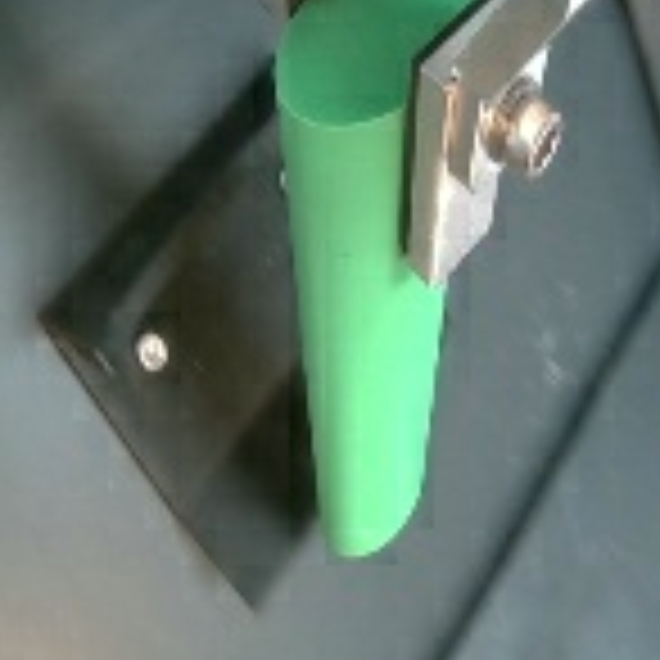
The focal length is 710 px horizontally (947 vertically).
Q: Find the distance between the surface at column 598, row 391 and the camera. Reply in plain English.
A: It's about 15.9 inches away.
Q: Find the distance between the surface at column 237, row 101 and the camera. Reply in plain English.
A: It's about 10.8 inches away.
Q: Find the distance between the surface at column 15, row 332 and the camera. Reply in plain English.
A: It's about 9.4 inches away.
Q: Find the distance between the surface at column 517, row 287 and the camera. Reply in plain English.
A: It's about 14.6 inches away.
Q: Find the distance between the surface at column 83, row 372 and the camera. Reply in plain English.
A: It's about 9.7 inches away.
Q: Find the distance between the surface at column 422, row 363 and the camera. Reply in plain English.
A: It's about 6.6 inches away.
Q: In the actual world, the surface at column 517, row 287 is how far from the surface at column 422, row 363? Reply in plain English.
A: ~8.7 inches
